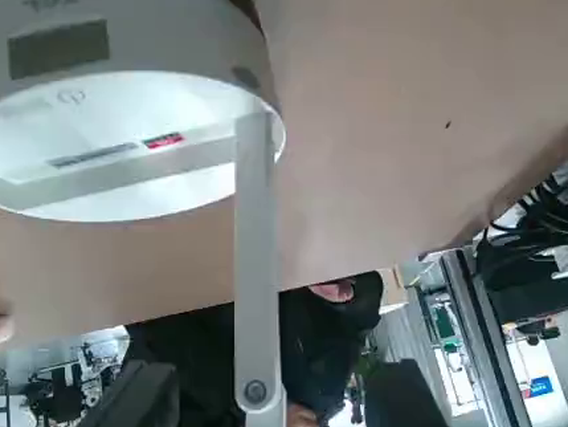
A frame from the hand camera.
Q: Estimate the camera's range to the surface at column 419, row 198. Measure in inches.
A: 17
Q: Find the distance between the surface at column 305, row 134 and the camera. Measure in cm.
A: 28
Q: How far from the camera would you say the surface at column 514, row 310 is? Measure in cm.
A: 449
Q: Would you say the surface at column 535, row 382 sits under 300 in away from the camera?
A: Yes.
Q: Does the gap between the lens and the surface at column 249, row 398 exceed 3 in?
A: Yes.
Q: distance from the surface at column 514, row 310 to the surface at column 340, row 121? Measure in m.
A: 4.77
